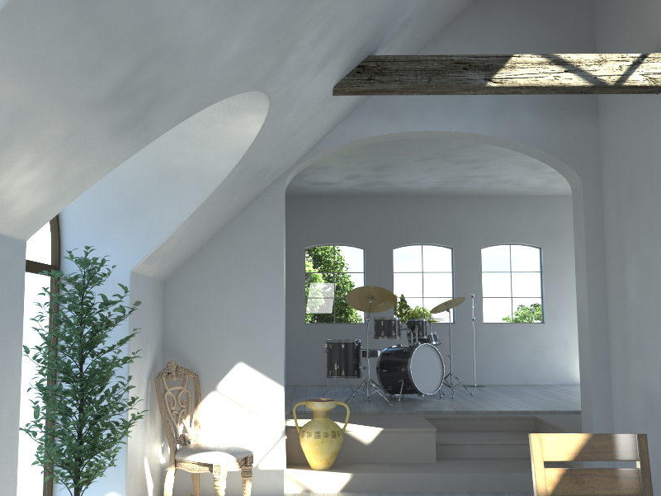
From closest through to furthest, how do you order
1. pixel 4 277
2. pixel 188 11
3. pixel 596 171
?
1. pixel 188 11
2. pixel 4 277
3. pixel 596 171

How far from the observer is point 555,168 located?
6636 mm

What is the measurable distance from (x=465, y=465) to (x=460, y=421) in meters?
1.09

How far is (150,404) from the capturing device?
5.64m

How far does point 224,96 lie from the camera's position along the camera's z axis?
3.61m

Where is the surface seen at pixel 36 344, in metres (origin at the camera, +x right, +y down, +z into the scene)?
(-1.90, 0.63, 4.68)

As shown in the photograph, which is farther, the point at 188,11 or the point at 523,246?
the point at 523,246

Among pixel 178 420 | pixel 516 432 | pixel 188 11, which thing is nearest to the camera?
pixel 188 11

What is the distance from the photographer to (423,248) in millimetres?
11618

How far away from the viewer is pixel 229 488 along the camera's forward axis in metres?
6.06

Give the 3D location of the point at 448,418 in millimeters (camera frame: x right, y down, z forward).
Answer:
(1242, 1802, 7776)

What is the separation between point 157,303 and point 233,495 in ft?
5.64

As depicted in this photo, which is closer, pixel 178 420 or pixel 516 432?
pixel 178 420

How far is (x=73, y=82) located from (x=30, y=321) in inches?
104

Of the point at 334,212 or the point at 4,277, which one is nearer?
the point at 4,277

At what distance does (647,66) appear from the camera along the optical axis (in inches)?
205

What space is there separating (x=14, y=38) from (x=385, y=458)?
5.64 metres

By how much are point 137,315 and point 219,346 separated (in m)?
1.11

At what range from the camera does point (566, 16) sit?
6545 mm

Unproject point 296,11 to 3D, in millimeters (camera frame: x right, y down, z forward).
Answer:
(-159, -1105, 3418)

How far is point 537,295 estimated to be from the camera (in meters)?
11.6

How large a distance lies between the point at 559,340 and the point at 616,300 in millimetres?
5510

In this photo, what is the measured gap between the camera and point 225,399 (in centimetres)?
613
